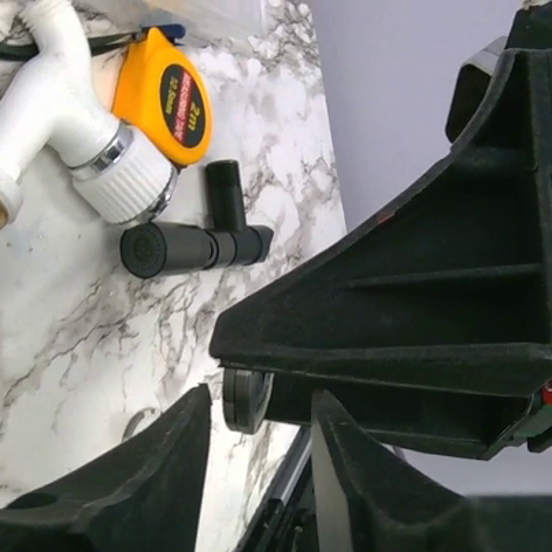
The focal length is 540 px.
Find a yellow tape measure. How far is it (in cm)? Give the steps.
Position in the image: (162, 96)
Edges: (126, 60), (208, 145)
Apparent span = sqrt((208 - 126)^2 + (145 - 60)^2) = 118 px
True span: about 5.7 cm
Distance = focal length * true span / apparent span = 540 * 5.7 / 118 = 26.1 cm
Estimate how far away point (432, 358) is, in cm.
11.9
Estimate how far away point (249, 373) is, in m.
0.142
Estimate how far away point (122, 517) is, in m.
0.070
